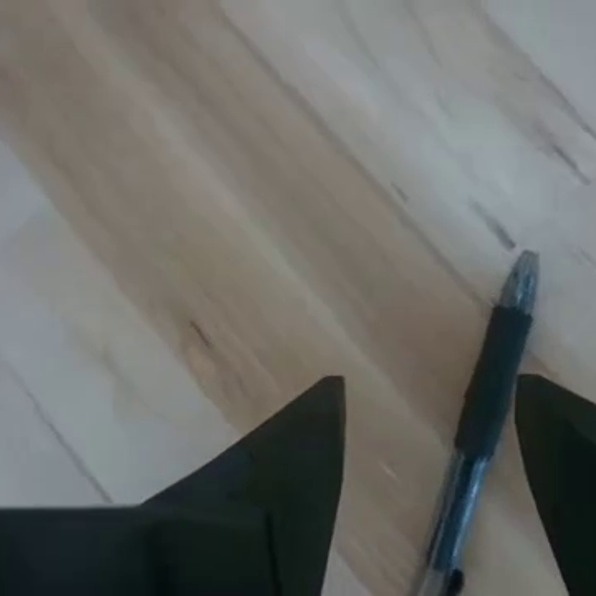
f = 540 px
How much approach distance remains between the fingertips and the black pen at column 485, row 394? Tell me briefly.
29 mm or so.

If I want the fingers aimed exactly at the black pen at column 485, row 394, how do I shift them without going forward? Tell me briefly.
About 17 mm right and 17 mm down.

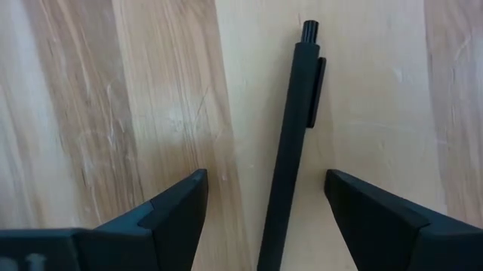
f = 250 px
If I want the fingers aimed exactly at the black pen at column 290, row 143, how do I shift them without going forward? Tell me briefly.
About 9 mm right and 20 mm up.

